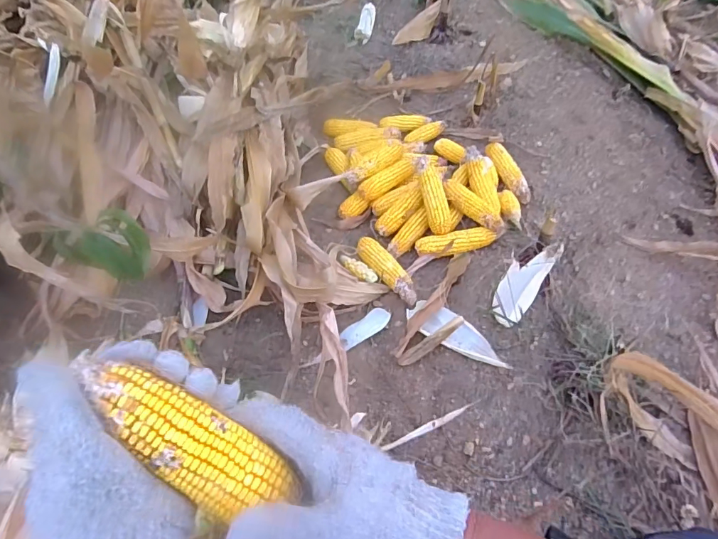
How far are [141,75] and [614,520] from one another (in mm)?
1365

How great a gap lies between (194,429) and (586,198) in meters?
0.986

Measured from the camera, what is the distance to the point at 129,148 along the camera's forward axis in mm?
1112

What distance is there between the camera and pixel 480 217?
0.987 m

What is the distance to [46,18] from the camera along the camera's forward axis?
102.1cm

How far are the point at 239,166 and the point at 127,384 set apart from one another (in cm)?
77.5

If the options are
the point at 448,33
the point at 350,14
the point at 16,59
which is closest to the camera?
the point at 16,59

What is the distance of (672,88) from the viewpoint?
1.251 meters

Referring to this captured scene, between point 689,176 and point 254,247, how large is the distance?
113.1 cm

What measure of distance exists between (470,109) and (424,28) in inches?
15.73

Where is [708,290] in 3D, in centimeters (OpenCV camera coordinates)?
(70.7, 4.2, 91.4)

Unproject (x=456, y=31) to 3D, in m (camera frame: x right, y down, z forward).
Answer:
(0.309, -0.751, 1.426)

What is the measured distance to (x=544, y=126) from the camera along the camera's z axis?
115.9 centimetres

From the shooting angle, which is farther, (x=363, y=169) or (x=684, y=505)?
(x=363, y=169)

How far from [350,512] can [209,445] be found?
0.096m

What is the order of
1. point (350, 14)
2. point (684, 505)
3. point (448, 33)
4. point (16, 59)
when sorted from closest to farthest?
point (684, 505), point (16, 59), point (448, 33), point (350, 14)

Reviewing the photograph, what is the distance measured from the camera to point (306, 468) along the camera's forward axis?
293 mm

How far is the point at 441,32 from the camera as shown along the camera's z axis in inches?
56.09

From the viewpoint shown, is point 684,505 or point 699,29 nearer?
point 684,505

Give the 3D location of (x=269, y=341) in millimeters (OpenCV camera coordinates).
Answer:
(-181, 146, 916)

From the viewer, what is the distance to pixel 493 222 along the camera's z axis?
97.0 centimetres

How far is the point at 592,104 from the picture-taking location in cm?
125.4

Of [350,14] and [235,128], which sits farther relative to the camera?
[350,14]
